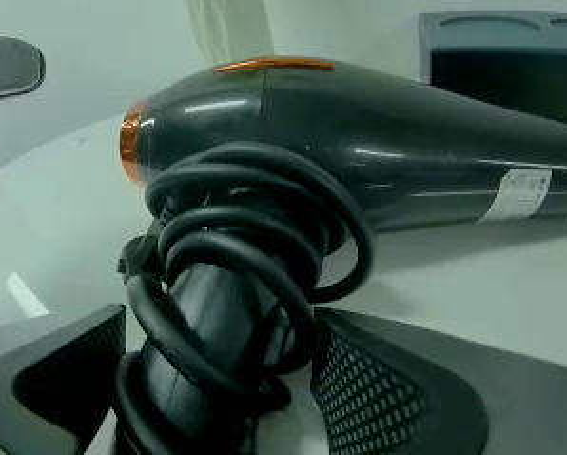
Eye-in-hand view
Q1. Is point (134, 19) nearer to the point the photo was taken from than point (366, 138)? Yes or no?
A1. no

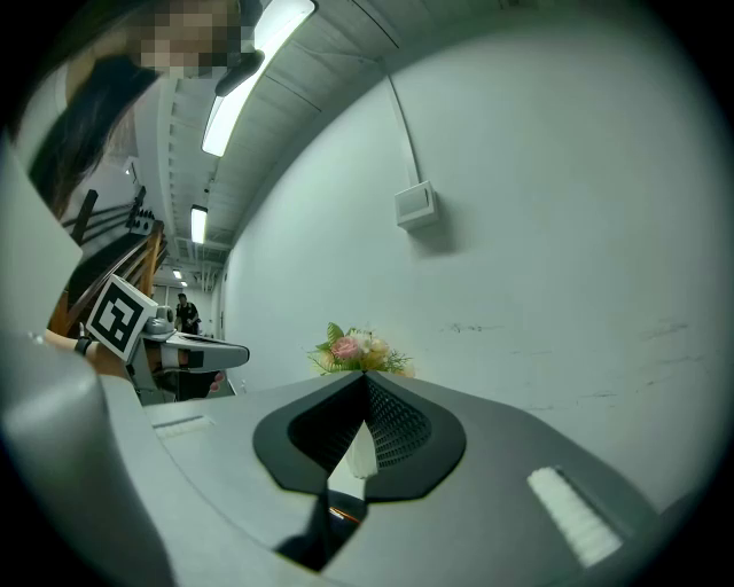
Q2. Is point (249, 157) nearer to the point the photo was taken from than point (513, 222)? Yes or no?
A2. no

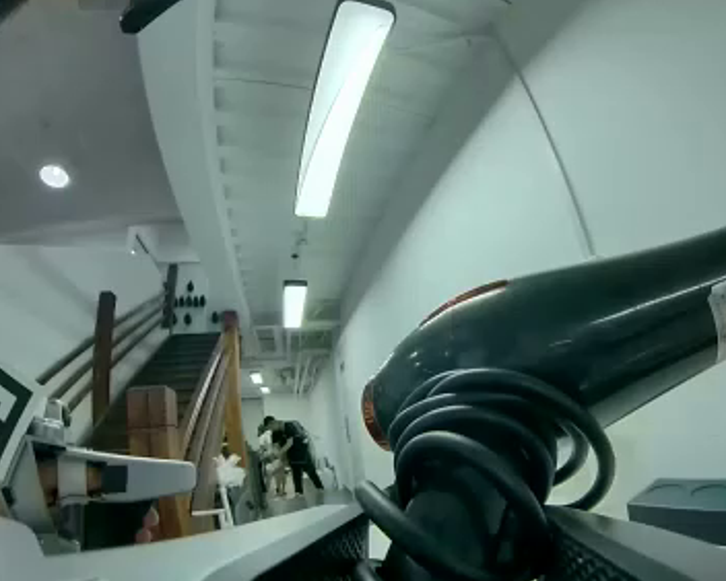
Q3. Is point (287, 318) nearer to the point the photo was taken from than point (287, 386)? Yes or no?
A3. yes

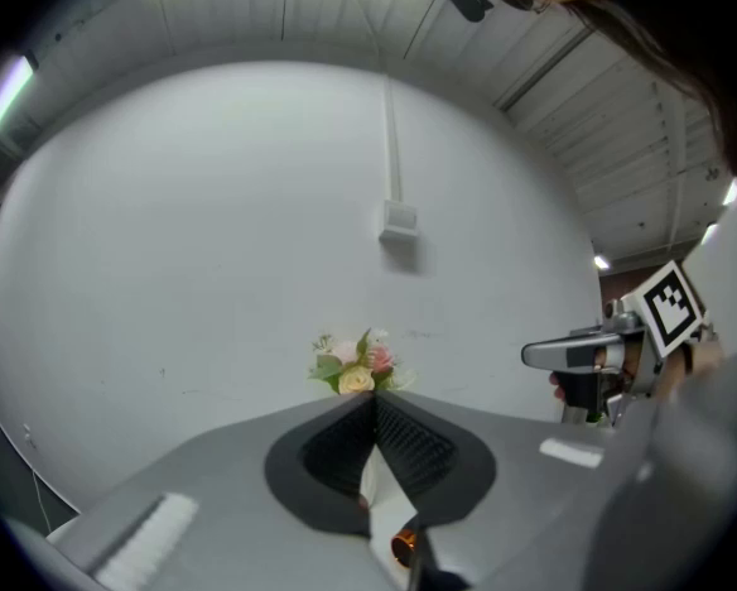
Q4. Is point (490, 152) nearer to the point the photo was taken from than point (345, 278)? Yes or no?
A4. no

